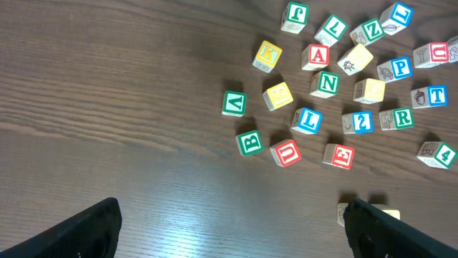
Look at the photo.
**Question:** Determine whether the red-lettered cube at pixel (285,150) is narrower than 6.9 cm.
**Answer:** yes

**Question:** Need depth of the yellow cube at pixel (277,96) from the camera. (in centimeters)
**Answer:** I'd estimate 32.7 cm.

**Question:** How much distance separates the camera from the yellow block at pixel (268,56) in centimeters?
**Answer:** Its depth is about 32.9 cm.

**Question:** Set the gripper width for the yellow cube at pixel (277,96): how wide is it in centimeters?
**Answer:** Looks like 3.7 cm.

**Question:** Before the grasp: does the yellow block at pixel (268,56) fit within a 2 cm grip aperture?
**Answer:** no

